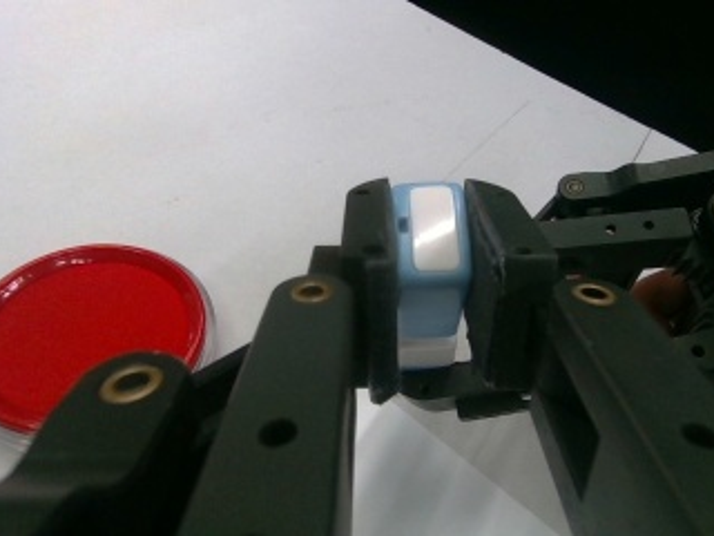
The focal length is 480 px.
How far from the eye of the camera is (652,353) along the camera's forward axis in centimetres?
6.2

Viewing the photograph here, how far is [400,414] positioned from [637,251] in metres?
0.105

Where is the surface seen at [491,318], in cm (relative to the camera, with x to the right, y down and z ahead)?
(2.5, 0.9, 8.6)

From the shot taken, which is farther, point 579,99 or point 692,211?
point 579,99

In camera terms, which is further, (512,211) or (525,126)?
(525,126)

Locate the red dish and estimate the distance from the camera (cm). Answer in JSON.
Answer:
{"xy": [76, 329], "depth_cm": 17.4}

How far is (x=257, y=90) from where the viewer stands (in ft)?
1.043

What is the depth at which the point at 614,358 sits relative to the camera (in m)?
0.061

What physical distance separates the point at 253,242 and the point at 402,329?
0.458 feet

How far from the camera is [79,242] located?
214 millimetres

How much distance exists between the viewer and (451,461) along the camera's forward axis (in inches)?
7.09

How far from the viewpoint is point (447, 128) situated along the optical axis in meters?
0.332

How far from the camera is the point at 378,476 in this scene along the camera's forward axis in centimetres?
17.2

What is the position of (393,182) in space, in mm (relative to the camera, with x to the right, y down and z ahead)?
(22, -50, 283)

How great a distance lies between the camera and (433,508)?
16.8cm

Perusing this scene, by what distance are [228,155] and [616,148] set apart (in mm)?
286

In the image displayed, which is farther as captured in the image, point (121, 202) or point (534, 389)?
point (121, 202)

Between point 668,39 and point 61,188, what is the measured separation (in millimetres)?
611
